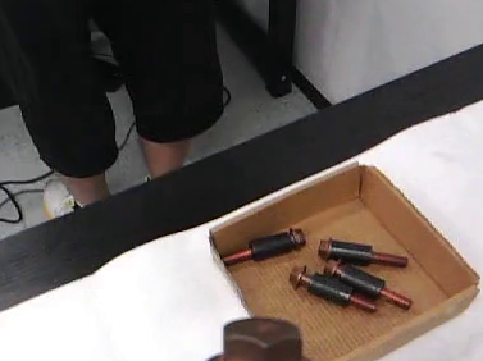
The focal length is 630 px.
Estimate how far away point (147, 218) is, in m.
0.575
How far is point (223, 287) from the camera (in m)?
0.524
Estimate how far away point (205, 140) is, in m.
1.638
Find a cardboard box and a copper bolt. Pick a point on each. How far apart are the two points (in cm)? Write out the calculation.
Cardboard box: at (437, 251), depth ≈ 50.7 cm
Copper bolt: at (260, 350), depth ≈ 10.4 cm
Offset across the image ≈ 15.1 cm
Depth offset = 50.7 − 10.4 = 40.3 cm
Straight-line distance = √(offset across the image² + depth offset²) = √(15.1² + 40.3²) = 43.0 cm
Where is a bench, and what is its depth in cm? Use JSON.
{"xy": [28, 270], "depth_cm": 54.3}
